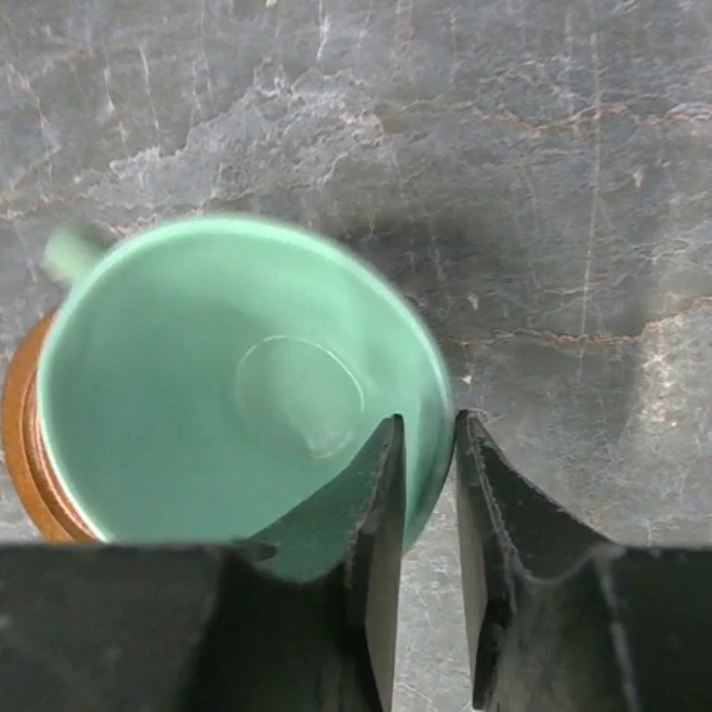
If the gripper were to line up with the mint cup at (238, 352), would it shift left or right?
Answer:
That's left.
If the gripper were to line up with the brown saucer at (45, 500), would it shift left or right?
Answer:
That's left.
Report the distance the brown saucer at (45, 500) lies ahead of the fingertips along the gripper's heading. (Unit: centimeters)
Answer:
2.3 cm or so.
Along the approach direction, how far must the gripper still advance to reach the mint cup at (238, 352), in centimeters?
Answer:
3.3 cm ahead.
